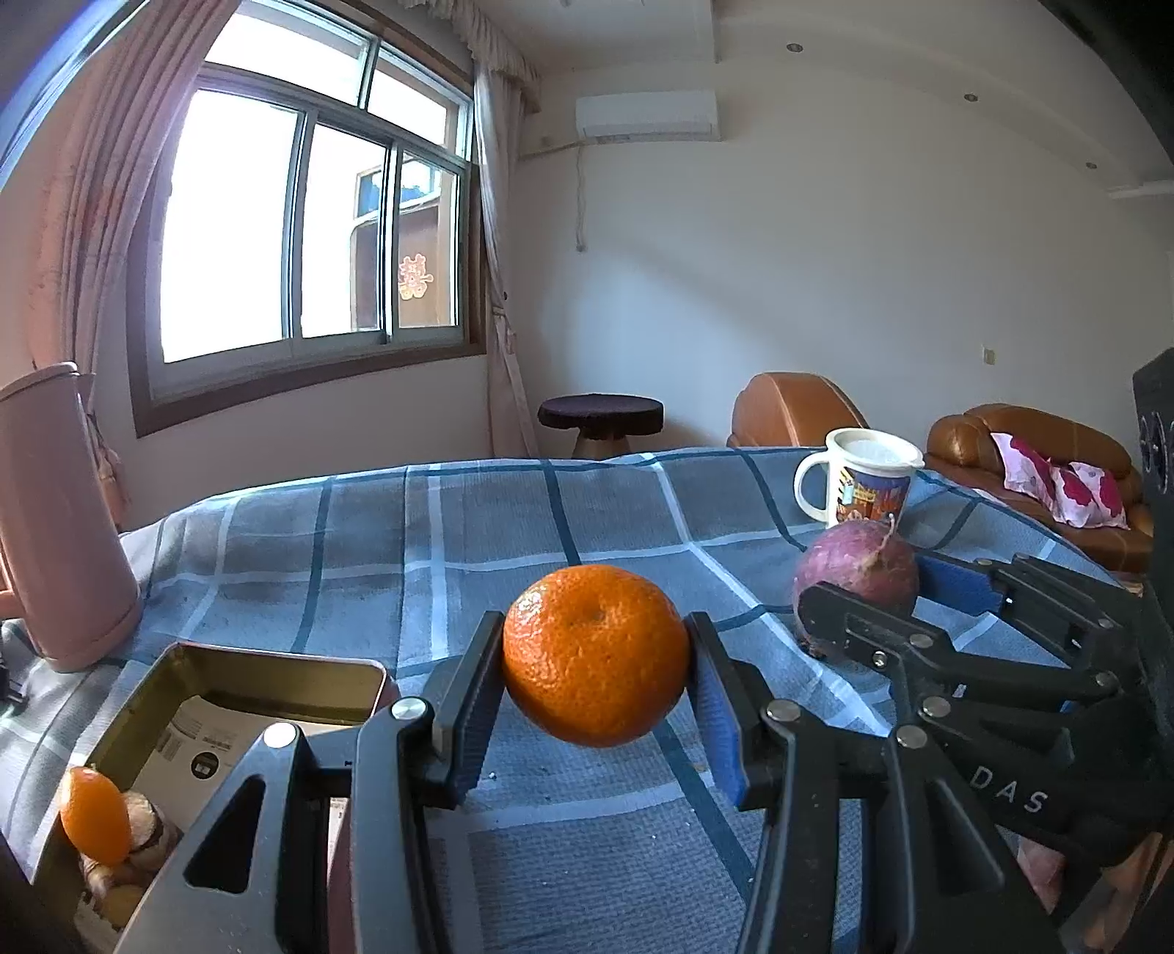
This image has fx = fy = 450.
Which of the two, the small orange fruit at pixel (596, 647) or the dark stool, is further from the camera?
the dark stool
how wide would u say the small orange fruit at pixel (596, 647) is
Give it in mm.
43mm
